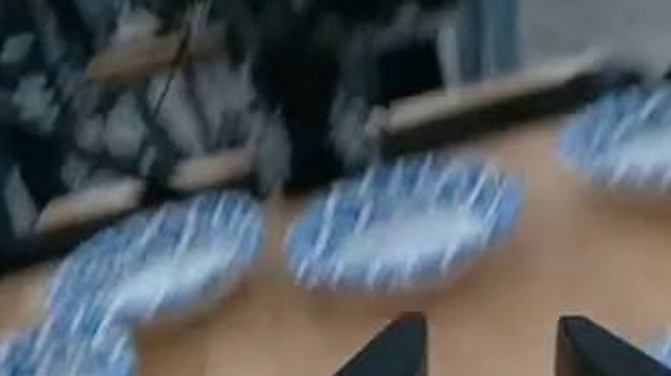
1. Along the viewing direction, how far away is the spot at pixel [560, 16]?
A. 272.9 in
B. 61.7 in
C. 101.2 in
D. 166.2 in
D. 166.2 in
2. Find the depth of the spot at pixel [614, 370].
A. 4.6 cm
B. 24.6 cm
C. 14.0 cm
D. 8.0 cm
D. 8.0 cm
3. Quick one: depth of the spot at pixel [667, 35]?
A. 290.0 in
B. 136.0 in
B. 136.0 in
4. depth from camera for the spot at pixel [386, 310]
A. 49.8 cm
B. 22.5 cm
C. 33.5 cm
A. 49.8 cm
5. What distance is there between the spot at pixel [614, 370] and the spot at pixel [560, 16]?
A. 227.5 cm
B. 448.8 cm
B. 448.8 cm
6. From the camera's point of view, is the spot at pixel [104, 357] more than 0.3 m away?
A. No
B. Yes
B. Yes
